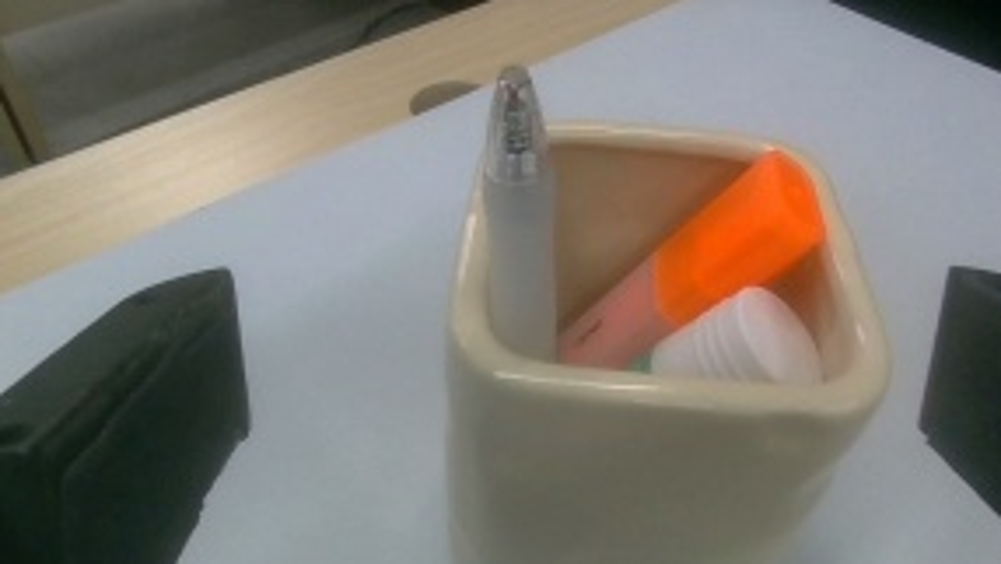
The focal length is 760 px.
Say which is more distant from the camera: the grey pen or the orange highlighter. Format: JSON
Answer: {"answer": "orange highlighter"}
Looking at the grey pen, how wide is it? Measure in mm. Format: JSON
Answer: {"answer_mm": 11}
